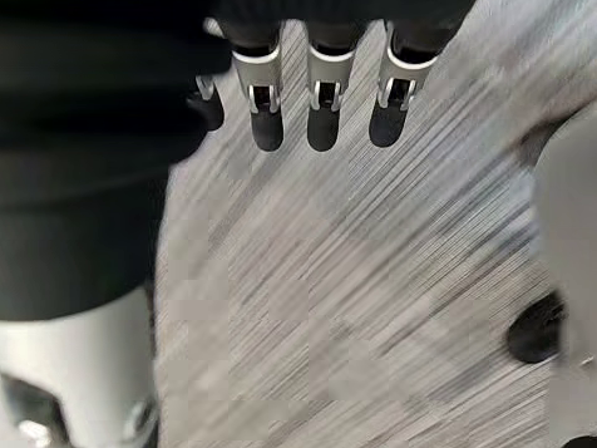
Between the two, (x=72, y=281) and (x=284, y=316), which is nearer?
(x=72, y=281)

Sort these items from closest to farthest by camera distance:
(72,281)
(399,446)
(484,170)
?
(72,281) → (484,170) → (399,446)

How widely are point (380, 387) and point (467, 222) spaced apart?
0.32m

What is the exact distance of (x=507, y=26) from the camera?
489mm

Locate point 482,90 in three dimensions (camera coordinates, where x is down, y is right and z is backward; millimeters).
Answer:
(-178, 246, -513)

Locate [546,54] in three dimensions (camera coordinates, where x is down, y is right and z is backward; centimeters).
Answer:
(-21.1, 30.9, -47.7)

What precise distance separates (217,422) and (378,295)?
1.585 feet

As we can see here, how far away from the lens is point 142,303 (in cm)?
7.1

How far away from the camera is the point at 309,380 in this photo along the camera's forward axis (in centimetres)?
69.7

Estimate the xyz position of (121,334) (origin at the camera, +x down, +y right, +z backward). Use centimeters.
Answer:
(2.0, -3.2, -6.8)

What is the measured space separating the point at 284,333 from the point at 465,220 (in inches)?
14.72

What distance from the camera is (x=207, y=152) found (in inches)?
27.48

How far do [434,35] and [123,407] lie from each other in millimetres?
109

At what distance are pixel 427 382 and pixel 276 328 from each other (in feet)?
0.90

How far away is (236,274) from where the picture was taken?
0.72 metres

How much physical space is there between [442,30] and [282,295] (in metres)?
0.62

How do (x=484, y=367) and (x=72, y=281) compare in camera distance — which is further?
(x=484, y=367)

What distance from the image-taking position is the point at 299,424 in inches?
28.56

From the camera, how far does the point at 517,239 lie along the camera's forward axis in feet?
1.72

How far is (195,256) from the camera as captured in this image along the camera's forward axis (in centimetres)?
75.9

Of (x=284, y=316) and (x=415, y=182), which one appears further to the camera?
(x=284, y=316)

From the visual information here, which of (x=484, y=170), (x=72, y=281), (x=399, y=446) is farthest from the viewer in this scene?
(x=399, y=446)

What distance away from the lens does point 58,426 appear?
6.7 cm
